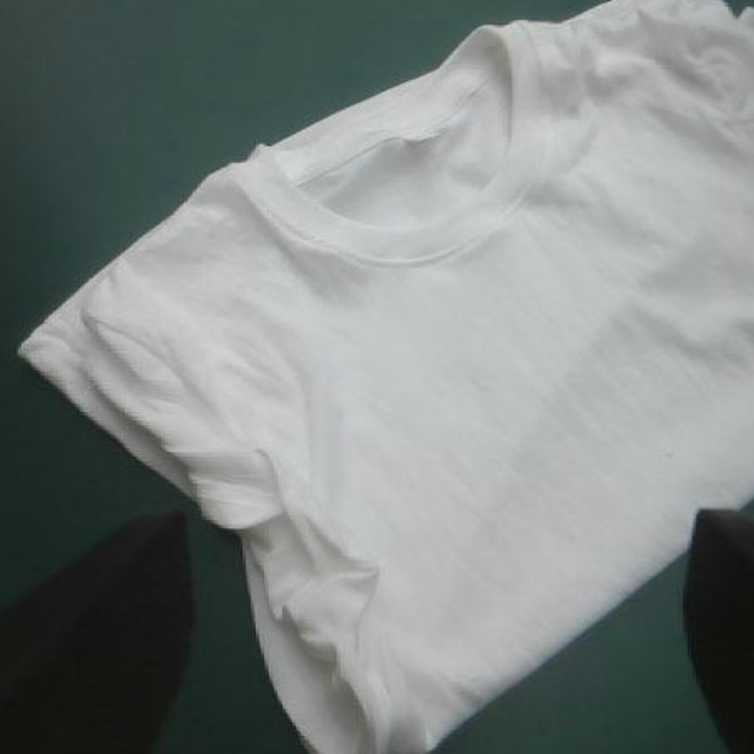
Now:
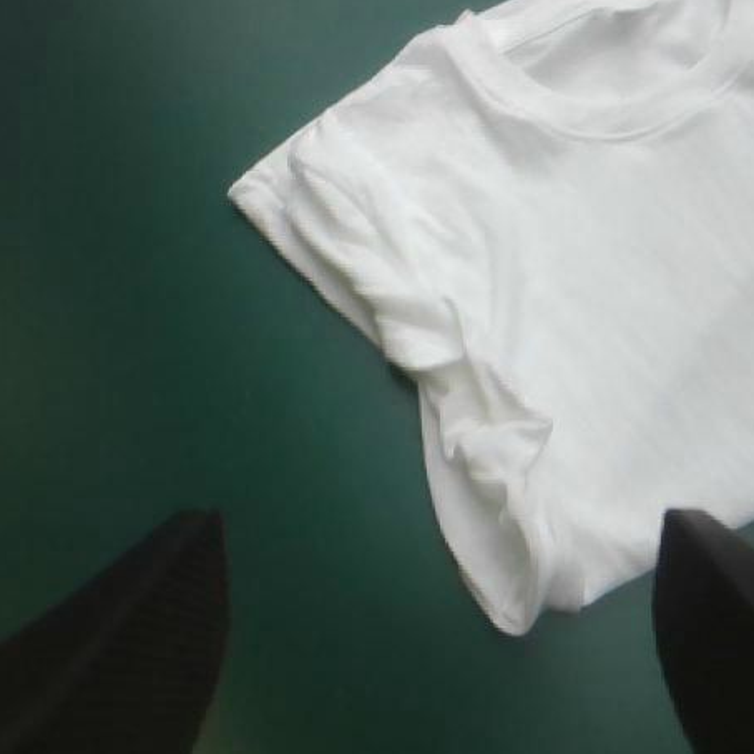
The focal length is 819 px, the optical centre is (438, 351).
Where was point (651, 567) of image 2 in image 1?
[489, 697]
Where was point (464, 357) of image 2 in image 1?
[283, 512]
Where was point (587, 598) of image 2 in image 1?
[429, 744]
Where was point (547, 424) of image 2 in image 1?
[373, 572]
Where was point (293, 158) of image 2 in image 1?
[85, 313]
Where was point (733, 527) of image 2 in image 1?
[561, 643]
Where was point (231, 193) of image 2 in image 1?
[22, 351]
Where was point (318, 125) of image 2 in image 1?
[110, 274]
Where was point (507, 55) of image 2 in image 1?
[303, 188]
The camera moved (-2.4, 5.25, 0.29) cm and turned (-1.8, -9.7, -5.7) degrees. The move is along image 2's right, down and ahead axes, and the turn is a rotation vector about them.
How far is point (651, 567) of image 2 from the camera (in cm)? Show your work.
Same point in image 1: (489, 697)
Lens distortion: small
With the camera's turn undone = (489, 697) rotated by (1.8, 9.7, 5.7) degrees = (595, 684)
Disparity in y = 684 - 567 = 117 px
Pixels from centre = 684 - 351 = 333 px
Depth = (focal length · move down - pixels from centre · move ahead) / disparity = (819 · 5.25 - 333 · 0.29) / 117 = (4299.75 - 96.57) / 117 = 4203.18 / 117 = 35.9 cm
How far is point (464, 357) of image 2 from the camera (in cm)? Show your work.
Same point in image 1: (283, 512)
Lens distortion: small
With the camera's turn undone = (283, 512) rotated by (1.8, 9.7, 5.7) degrees = (410, 474)
Disparity in y = 474 - 357 = 117 px
Pixels from centre = 474 - 351 = 123 px
Depth = (focal length · move down - pixels from centre · move ahead) / disparity = (819 · 5.25 - 123 · 0.29) / 117 = (4299.75 - 35.67) / 117 = 4264.08 / 117 = 36.4 cm
